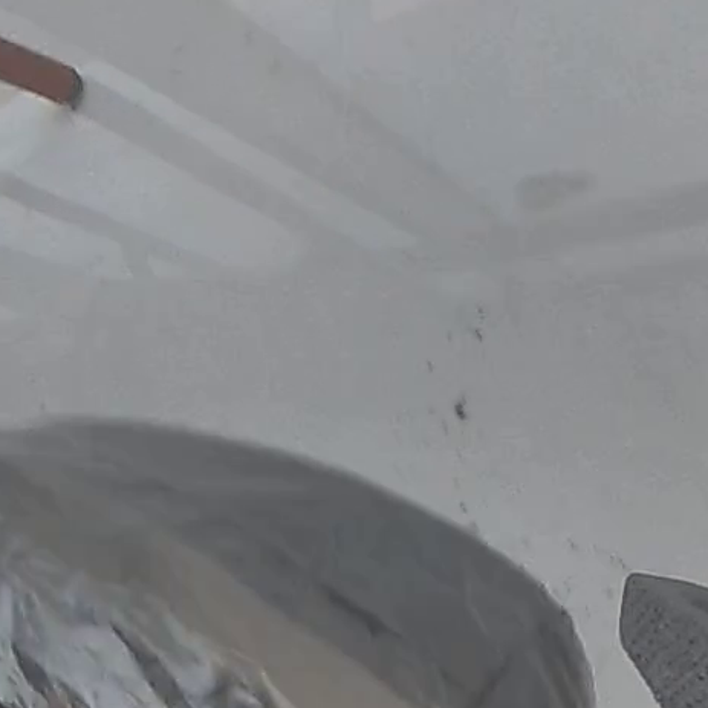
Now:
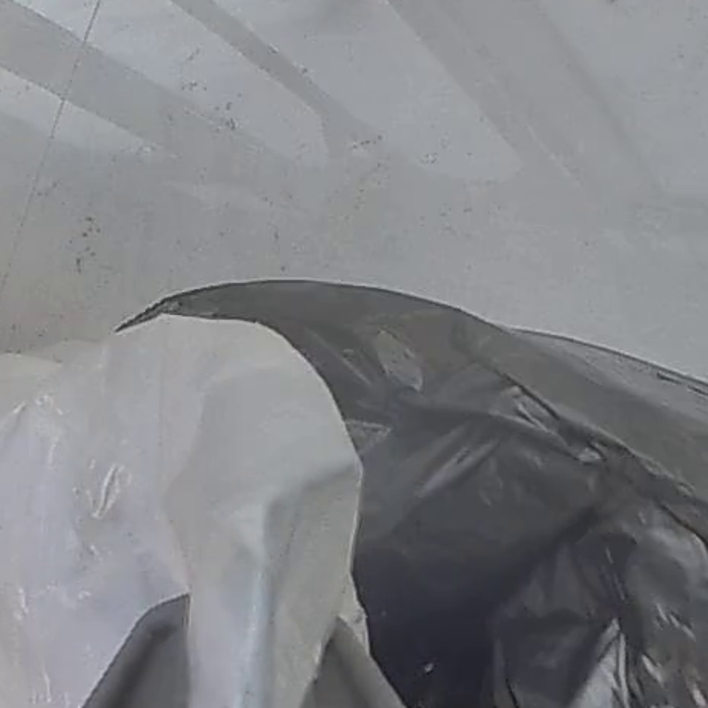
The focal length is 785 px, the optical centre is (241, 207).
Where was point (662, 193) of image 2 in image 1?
[351, 243]
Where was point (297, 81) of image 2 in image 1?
[25, 224]
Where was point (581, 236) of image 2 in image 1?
[288, 305]
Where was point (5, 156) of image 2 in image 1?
out of view
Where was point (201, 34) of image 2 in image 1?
out of view
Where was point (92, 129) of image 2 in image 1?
out of view
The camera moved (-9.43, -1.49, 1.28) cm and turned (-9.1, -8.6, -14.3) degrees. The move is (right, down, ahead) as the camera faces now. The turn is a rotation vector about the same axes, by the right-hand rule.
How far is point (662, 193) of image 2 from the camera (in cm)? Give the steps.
In image 1: (351, 243)
Lens distortion: too large to triangulate
Depth by eye ~ 35.6 cm
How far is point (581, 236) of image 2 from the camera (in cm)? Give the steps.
In image 1: (288, 305)
Lens distortion: too large to triangulate
Depth by eye ~ 37.7 cm
